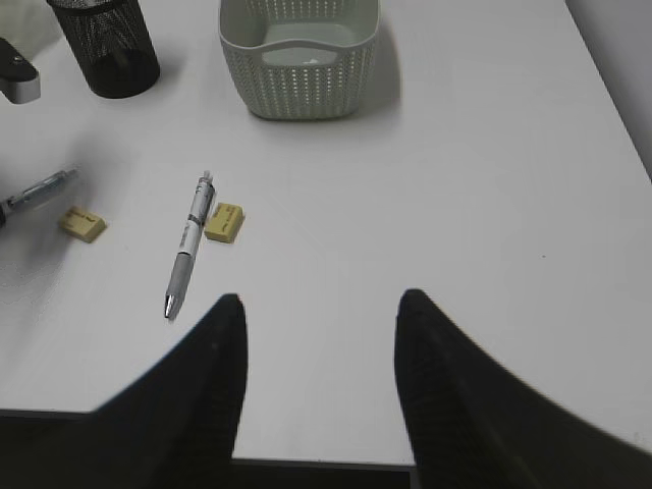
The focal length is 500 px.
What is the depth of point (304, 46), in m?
0.43
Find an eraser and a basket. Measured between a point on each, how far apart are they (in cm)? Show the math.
Eraser: at (83, 224), depth ≈ 40.8 cm
Basket: at (279, 80), depth ≈ 44.7 cm
Gap across the image ≈ 20.1 cm
Depth gap = 44.7 - 40.8 = 3.9 cm
Total distance = √(gap across the image² + depth gap²) = √(20.1² + 3.9²) = 20.5 cm
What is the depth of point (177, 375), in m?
0.08
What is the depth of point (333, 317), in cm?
36.5
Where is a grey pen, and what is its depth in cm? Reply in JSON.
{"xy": [205, 193], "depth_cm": 43.0}
